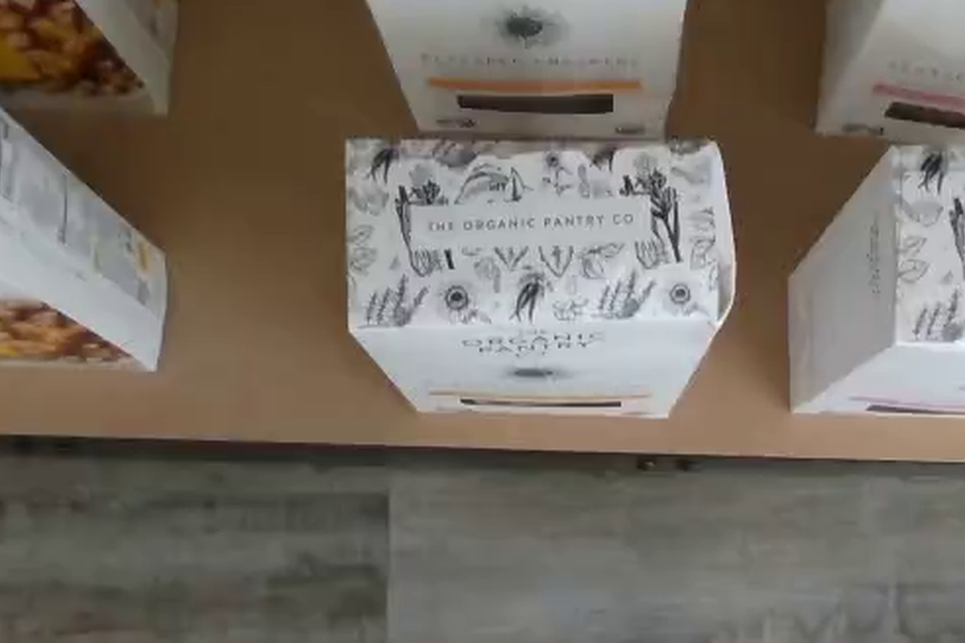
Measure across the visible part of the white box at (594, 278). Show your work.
Physical size ~ 12.4 cm
Edges: (346, 278), (736, 278)
Size in the image = 736 - 346 = 390 px
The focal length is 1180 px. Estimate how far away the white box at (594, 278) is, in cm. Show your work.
Depth = focal length * physical size / size in the image = 1180 * 12.4 / 390 = 37.5 cm
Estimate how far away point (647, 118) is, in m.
0.547
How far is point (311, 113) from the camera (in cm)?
57.8
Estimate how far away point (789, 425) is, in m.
0.552
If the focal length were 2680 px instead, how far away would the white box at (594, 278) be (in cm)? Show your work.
Depth = focal length * physical size / size in the image = 2680 * 12.4 / 390 = 85.2 cm
